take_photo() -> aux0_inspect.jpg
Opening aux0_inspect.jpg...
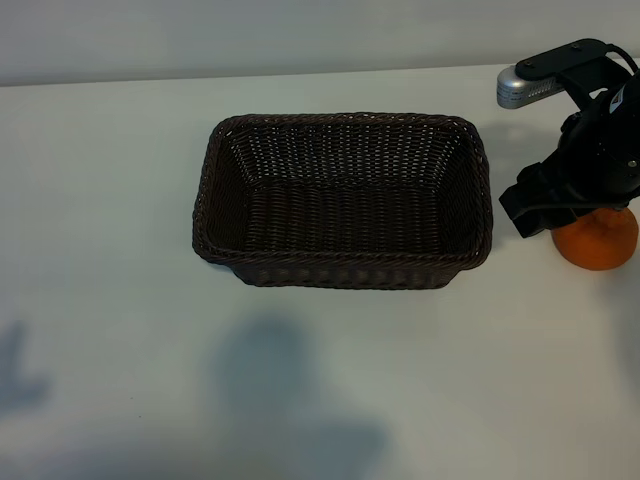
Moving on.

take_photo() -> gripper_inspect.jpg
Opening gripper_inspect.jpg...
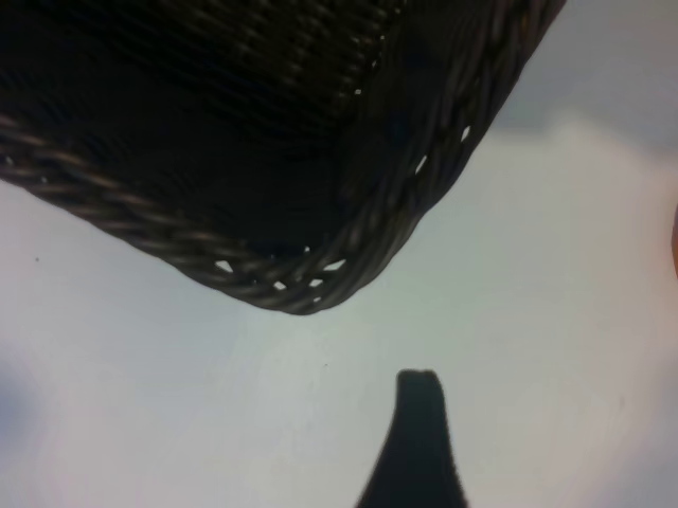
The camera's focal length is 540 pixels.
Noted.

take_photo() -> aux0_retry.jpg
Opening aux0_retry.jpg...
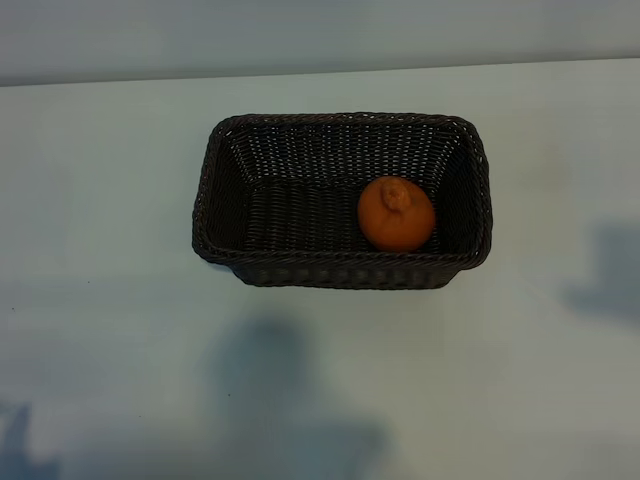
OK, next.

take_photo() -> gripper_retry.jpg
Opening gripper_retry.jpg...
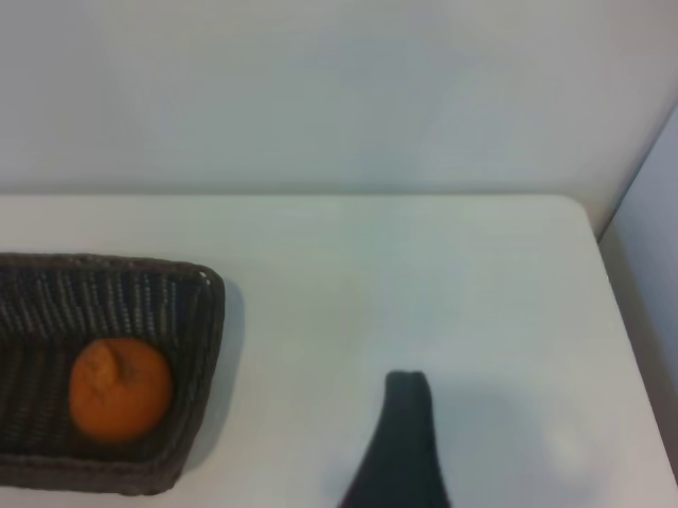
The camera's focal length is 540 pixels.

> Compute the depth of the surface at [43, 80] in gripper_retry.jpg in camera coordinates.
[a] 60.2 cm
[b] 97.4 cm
a
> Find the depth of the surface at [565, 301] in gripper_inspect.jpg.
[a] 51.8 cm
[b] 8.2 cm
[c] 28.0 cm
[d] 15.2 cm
c
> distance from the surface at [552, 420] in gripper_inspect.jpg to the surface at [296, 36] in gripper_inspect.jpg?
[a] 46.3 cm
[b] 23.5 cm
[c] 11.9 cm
b
